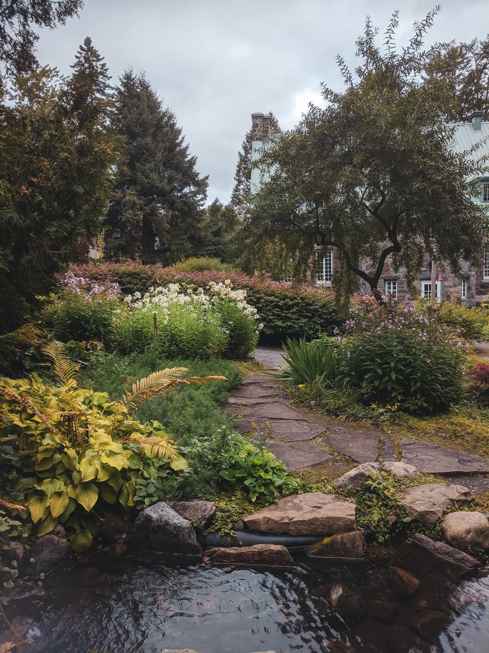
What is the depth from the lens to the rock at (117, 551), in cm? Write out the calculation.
Edges: (108, 551), (127, 551)
True span across the view ≈ 12.1 cm
Apparent span = 127 − 108 = 19 px
Focal length ≈ 380 px
Distance from the camera = focal length × true span ÷ apparent span = 380 × 12.1 ÷ 19 = 242.0 cm
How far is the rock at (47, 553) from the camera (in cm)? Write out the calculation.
Edges: (18, 570), (66, 540)
True span across the view ≈ 32.7 cm
Apparent span = √((66 − 18)² + (570 − 540)²) = 57 px
Distance from the camera = focal length × true span ÷ apparent span = 380 × 32.7 ÷ 57 = 218.0 cm
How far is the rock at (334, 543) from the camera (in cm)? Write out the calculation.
Edges: (306, 549), (363, 551)
True span across the view ≈ 36.9 cm
Apparent span = √((363 − 306)² + (551 − 549)²) = 57 px
Distance from the camera = focal length × true span ÷ apparent span = 380 × 36.9 ÷ 57 = 246.0 cm
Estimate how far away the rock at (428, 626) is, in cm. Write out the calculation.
Edges: (440, 611), (420, 636)
True span across the view ≈ 15.8 cm
Apparent span = √((440 − 420)² + (636 − 611)²) = 32 px
Distance from the camera = focal length × true span ÷ apparent span = 380 × 15.8 ÷ 32 = 187.6 cm
